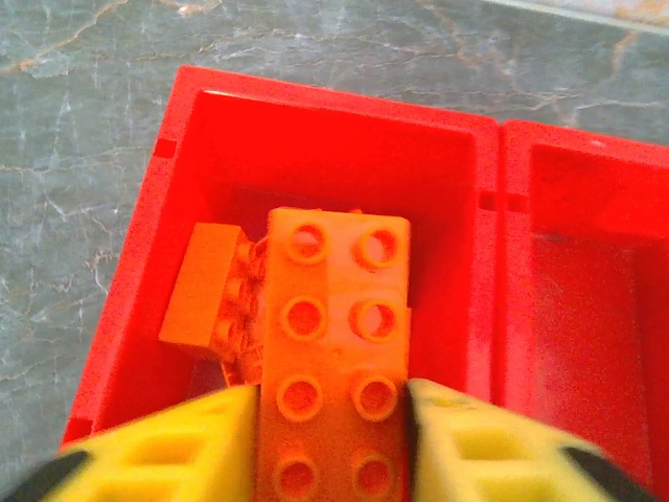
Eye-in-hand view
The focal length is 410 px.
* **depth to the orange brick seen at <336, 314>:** 0.084 m
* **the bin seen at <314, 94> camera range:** 0.149 m
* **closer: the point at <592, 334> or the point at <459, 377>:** The point at <459, 377>
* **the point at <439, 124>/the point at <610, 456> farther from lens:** The point at <610, 456>
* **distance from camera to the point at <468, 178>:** 0.150 m
